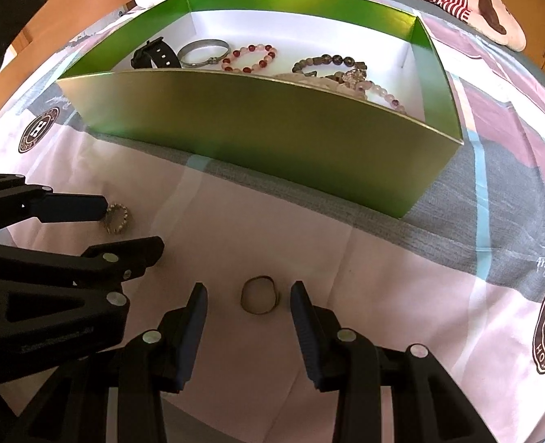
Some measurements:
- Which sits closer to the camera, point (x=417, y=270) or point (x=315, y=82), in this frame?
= point (x=417, y=270)
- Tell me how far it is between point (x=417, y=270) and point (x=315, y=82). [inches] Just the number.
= 6.0
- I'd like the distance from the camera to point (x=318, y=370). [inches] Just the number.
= 2.7
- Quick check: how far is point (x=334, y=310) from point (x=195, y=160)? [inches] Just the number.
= 5.1
